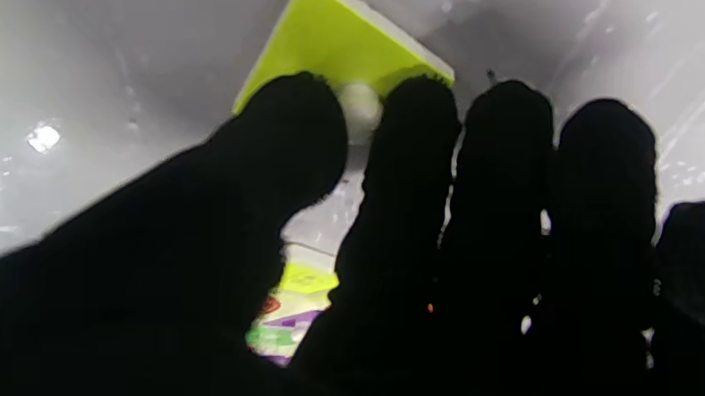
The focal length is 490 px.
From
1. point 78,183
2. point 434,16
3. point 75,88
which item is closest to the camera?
point 434,16

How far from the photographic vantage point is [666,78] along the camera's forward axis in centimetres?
10.5

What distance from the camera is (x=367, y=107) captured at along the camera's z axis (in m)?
0.109

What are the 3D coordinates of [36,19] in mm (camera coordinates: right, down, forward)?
(-64, -37, 106)

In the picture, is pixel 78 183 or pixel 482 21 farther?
pixel 78 183

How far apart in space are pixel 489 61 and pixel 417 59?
0.017 metres

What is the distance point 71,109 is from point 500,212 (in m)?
0.111

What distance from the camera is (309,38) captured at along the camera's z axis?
0.099m

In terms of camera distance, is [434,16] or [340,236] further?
[340,236]

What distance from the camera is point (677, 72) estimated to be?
0.103 meters

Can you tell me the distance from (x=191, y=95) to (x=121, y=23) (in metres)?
0.024

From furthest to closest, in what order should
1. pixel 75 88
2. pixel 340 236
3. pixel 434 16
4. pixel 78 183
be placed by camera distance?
pixel 340 236, pixel 78 183, pixel 75 88, pixel 434 16

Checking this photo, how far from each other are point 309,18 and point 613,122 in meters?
0.062

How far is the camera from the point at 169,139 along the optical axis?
0.468ft

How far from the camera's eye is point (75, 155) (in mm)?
154

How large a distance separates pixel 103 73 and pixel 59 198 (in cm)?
7.9

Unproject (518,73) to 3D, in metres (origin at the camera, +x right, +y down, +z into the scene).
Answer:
(0.039, -0.029, 0.108)

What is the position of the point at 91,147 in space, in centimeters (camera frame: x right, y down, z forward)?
(-7.4, -1.5, 15.0)

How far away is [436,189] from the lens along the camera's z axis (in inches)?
4.09

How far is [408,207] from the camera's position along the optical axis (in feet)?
0.339

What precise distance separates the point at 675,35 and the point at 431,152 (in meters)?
0.058

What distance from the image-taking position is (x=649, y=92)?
0.360 ft

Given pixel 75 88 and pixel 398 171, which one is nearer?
pixel 398 171
